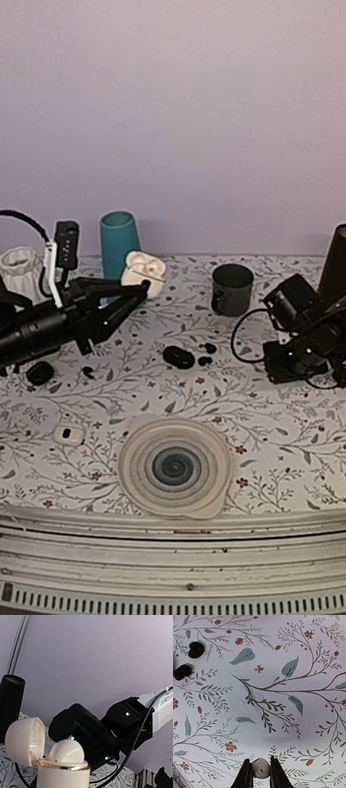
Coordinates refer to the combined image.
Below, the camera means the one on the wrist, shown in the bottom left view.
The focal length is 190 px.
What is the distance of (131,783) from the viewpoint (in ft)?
2.140

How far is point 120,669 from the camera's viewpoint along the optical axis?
2.383ft

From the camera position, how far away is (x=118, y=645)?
0.712 metres

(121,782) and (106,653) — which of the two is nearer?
(121,782)

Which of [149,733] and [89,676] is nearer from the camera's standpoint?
[149,733]

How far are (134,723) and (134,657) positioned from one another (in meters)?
0.448

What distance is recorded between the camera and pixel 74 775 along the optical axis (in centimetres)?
6.8

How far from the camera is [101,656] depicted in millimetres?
740

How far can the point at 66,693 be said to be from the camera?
0.812m

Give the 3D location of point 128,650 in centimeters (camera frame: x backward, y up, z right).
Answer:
(-70.3, 18.8, 16.3)

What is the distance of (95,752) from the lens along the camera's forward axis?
318mm

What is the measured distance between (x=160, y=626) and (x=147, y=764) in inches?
21.43

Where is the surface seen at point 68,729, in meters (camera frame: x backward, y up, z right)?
(-0.288, -0.042, -0.026)

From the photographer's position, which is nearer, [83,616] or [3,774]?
[3,774]

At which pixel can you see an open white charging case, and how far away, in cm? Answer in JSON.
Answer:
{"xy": [61, 787], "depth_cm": 6.6}

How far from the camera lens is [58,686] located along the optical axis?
2.686ft

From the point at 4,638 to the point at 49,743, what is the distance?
0.476 m

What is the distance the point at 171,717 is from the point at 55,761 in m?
0.331
